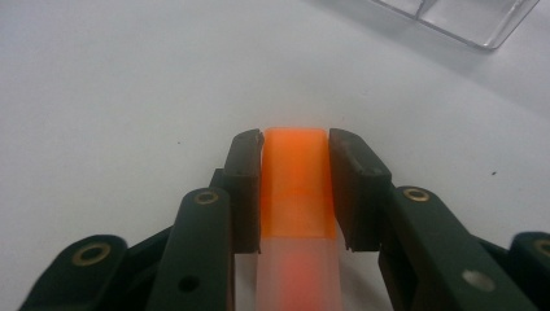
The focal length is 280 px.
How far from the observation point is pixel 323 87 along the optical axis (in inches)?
5.26

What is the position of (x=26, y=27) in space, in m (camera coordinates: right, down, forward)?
(-0.137, -0.071, 0.155)

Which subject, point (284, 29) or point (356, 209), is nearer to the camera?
point (356, 209)

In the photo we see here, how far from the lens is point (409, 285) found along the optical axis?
0.065 metres

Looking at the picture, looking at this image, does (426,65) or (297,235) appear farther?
(426,65)

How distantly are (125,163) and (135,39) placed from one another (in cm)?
7.6

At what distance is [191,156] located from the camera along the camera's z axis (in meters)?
0.117

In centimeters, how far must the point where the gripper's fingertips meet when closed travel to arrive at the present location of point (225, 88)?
5.4

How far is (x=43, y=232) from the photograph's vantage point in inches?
4.02

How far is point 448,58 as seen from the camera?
142 mm

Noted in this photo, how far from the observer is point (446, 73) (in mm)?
137

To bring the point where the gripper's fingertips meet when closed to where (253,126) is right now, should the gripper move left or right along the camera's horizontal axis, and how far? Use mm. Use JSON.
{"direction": "left", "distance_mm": 18}

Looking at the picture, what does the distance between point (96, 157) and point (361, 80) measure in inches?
4.84

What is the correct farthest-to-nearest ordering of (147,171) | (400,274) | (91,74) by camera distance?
1. (91,74)
2. (147,171)
3. (400,274)

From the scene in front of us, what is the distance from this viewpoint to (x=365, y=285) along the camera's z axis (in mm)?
95

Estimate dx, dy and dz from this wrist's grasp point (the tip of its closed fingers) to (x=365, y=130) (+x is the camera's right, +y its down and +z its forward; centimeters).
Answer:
(3.0, -1.7, 1.0)

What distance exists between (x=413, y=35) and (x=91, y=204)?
0.172 m

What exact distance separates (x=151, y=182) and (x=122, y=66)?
69 millimetres

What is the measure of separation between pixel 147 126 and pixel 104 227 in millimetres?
45

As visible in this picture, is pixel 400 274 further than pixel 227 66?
No

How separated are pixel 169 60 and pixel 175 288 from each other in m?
0.125

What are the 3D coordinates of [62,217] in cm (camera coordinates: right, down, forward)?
(-7.9, 2.3, 10.5)

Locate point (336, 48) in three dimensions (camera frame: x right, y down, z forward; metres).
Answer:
(0.032, -0.055, 0.146)

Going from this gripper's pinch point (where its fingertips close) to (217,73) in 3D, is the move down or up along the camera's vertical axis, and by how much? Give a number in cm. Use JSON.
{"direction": "up", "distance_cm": 4.7}

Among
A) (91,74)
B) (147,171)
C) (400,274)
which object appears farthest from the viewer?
(91,74)

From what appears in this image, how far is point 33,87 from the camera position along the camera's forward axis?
0.443 feet

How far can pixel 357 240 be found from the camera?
0.079 metres
